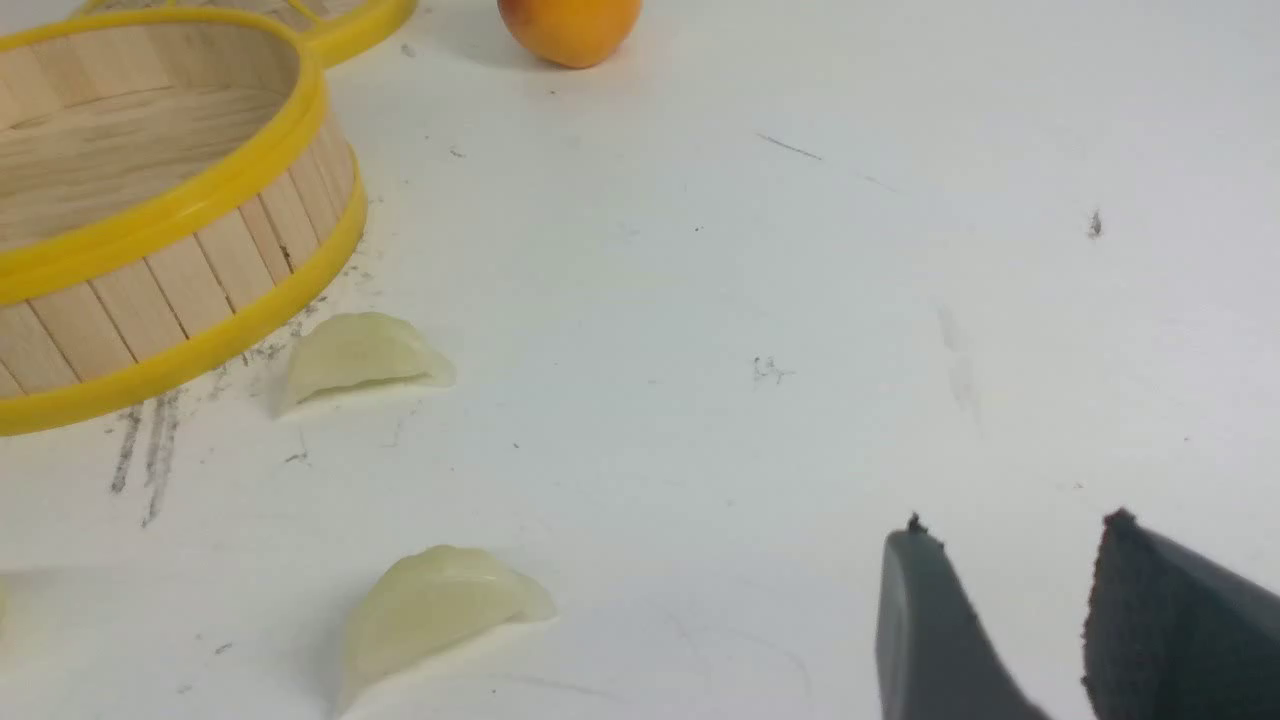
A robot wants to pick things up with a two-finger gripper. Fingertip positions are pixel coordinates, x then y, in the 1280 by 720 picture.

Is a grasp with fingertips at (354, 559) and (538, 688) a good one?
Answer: Yes

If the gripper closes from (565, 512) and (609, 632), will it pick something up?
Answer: No

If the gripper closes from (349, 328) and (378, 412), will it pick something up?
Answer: Yes

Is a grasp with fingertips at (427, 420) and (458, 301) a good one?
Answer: No

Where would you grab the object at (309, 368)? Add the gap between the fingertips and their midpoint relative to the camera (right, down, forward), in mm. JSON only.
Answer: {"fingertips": [[362, 428], [387, 309]], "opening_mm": 63, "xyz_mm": [-102, -5, 329]}

